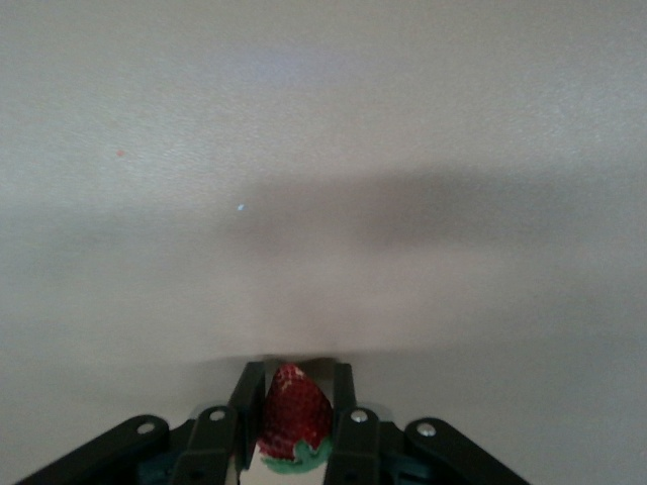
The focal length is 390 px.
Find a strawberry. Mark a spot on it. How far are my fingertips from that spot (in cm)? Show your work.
Where the fingertips would meet: at (300, 386), depth ~ 16.4 cm
Strawberry: at (297, 411), depth ~ 14.2 cm
Ahead = object depth - fingertip depth = 14.2 - 16.4 = -2.2 cm
Right of the fingertips ~ 0.0 cm
Down from the fingertips ~ 0.1 cm
Straight-line distance = sqrt(ahead**2 + right**2 + down**2) = sqrt((-2.2)**2 + 0.0**2 + 0.1**2) = 2.2 cm
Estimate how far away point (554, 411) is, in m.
0.16
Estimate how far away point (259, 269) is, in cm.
15.8
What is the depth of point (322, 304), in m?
0.16
